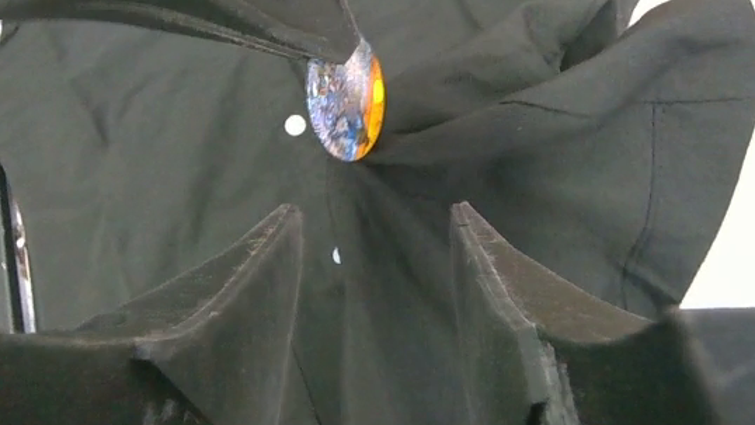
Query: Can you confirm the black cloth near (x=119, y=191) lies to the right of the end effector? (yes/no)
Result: No
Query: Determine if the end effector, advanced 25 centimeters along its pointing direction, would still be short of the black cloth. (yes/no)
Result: No
